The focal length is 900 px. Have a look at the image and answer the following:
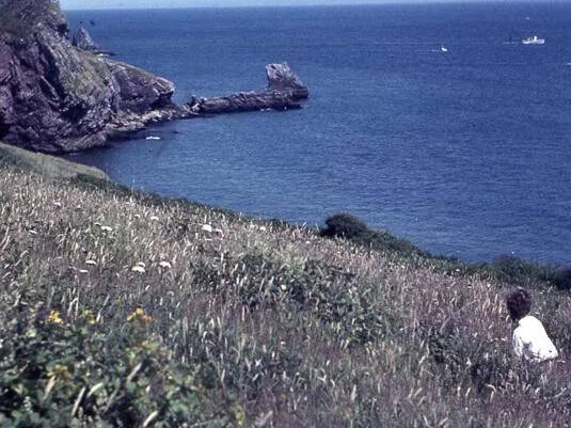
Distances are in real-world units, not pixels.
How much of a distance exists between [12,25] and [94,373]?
69431 millimetres

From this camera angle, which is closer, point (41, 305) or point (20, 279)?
point (41, 305)

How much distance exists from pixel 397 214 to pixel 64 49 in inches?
1337

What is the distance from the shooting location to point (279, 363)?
16.8 feet

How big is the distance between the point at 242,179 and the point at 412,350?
189 feet

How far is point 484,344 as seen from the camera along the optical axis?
709 centimetres

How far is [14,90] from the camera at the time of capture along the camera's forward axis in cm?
6695

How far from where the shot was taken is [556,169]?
6418 centimetres

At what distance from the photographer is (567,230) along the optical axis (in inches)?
1893

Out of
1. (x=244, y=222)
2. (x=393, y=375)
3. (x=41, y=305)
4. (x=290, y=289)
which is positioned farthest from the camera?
(x=244, y=222)

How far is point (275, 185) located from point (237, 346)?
5568 cm

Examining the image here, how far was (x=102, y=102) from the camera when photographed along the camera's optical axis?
76.6 metres

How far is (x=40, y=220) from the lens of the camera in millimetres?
8086

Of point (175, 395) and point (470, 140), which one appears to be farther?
point (470, 140)

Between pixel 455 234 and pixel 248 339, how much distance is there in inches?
1688

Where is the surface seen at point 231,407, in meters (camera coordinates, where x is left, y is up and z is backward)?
(0.24, -0.84, -3.93)

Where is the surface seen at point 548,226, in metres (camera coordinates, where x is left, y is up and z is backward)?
(-14.43, -0.71, -49.10)

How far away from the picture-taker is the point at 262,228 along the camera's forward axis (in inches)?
493

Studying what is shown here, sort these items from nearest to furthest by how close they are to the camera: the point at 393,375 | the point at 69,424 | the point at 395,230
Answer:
the point at 69,424 < the point at 393,375 < the point at 395,230

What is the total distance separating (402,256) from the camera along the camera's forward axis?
18.6 meters

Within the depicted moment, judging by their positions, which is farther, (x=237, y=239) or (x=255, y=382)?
(x=237, y=239)

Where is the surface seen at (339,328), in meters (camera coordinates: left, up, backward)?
(-0.39, -0.81, -6.37)

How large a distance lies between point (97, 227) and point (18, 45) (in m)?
63.0
